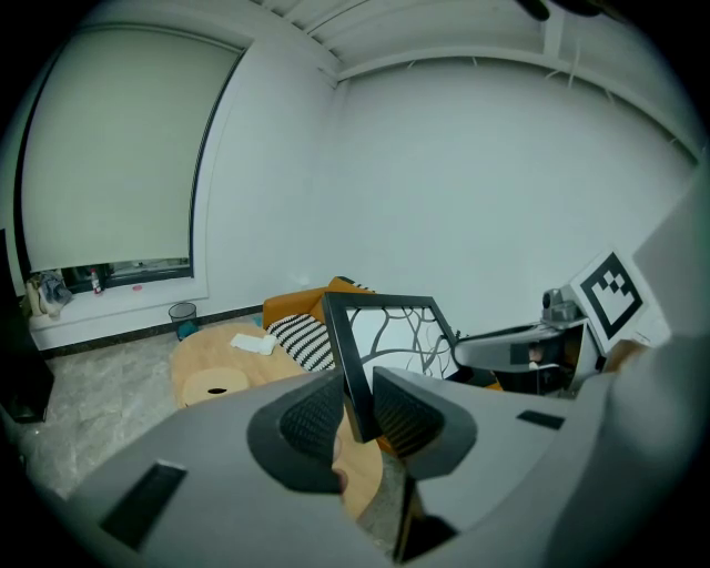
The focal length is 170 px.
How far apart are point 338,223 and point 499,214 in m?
1.204

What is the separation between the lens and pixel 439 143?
2.797 feet

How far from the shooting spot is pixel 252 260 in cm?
146.5

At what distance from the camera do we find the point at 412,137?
95.0cm

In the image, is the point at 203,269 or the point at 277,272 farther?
the point at 277,272

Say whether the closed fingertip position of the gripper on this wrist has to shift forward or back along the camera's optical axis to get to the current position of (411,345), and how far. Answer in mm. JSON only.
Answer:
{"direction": "forward", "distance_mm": 24}

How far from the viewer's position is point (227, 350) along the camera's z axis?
64.4 centimetres

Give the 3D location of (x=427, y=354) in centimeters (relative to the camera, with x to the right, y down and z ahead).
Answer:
(6.6, 6.3, 13.7)

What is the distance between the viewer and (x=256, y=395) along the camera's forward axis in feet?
0.220

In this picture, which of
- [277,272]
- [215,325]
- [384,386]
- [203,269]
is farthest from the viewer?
[277,272]

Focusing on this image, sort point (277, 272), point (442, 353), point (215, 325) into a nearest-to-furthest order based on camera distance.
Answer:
point (442, 353)
point (215, 325)
point (277, 272)

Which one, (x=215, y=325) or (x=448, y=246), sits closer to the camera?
(x=448, y=246)

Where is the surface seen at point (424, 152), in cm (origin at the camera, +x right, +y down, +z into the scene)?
(48.4, -91.4, 92.6)

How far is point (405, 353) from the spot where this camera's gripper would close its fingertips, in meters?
0.039

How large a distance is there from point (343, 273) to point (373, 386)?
1.370 m

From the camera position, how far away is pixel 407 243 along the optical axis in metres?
1.096

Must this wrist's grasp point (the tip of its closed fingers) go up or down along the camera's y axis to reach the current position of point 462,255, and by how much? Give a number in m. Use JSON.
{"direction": "up", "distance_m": 0.230}

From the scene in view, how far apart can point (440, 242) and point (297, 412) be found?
111.6 cm

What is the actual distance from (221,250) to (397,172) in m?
1.570

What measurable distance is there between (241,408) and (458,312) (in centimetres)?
113.6

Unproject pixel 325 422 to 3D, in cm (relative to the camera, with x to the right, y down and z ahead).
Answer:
(-1.7, 8.3, 8.3)

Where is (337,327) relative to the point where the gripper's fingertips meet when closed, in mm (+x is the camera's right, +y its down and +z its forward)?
(-20, -21, 12)

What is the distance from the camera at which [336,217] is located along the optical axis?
4.739 ft

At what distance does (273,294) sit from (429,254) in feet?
5.265

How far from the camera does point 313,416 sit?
7.4cm

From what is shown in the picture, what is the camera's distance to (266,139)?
1.103 metres

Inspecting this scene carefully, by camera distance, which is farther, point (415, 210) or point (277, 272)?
point (277, 272)
